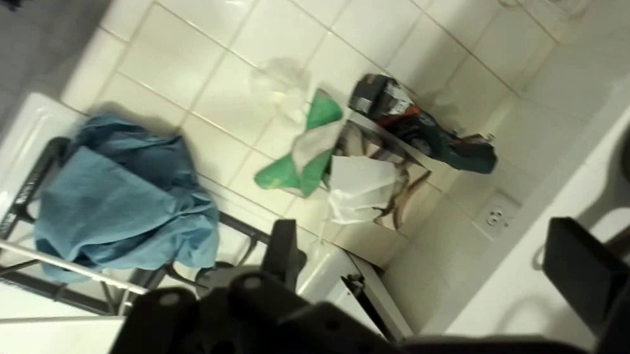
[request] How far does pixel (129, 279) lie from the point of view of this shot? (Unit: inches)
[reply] 31.5 inches.
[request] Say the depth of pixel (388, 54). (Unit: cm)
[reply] 76.0 centimeters.
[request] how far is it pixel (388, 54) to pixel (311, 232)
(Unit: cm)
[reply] 34.5 centimeters.
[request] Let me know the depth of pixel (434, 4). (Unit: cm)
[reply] 74.6 centimeters.
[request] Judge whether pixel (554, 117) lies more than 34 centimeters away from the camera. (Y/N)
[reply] Y.
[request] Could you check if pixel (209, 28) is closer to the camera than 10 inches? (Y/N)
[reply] N.
